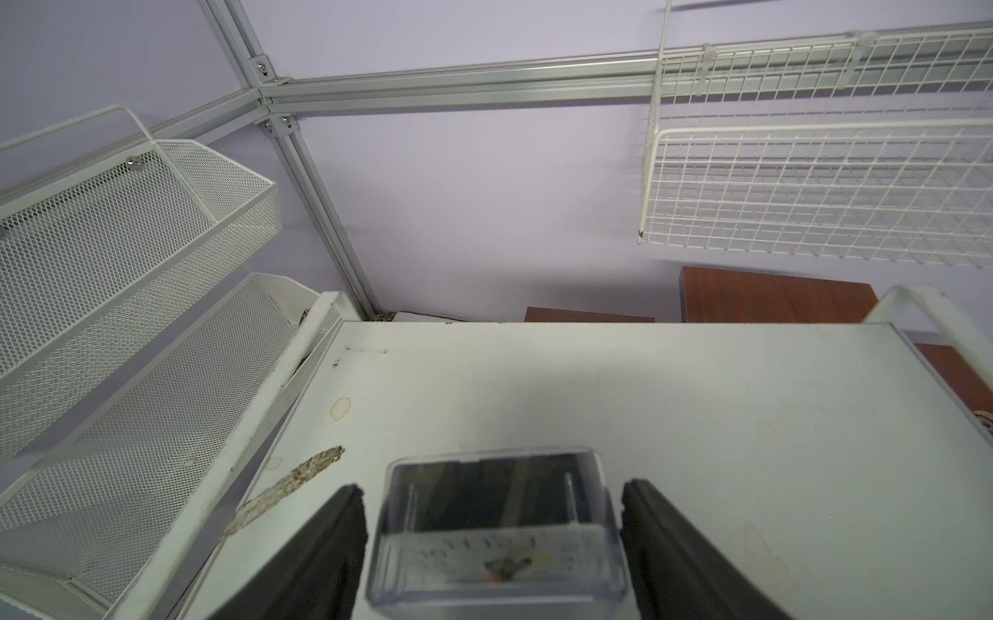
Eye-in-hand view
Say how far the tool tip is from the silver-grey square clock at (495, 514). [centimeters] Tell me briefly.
The silver-grey square clock at (495, 514) is located 1.4 centimeters from the end effector's fingertips.
